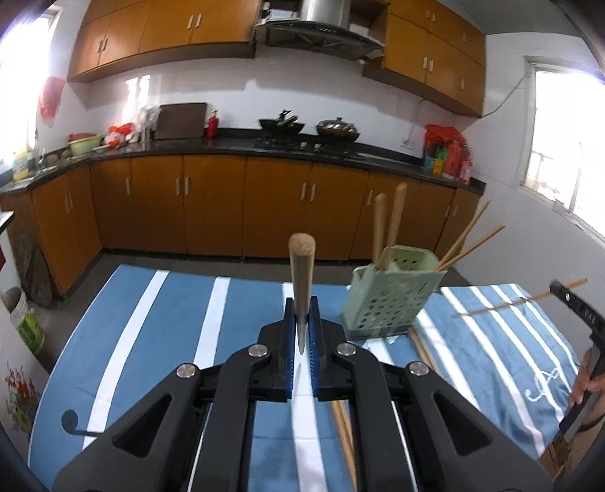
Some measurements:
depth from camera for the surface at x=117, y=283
0.35 metres
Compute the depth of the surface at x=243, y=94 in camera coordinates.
1.49 metres
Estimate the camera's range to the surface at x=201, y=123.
1.50 metres
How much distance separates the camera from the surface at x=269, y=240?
1.52 metres
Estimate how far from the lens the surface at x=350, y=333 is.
0.35 metres
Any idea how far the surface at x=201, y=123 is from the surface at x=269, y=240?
1.06 metres
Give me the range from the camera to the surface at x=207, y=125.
1.54 metres
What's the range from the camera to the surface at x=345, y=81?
1.54 metres
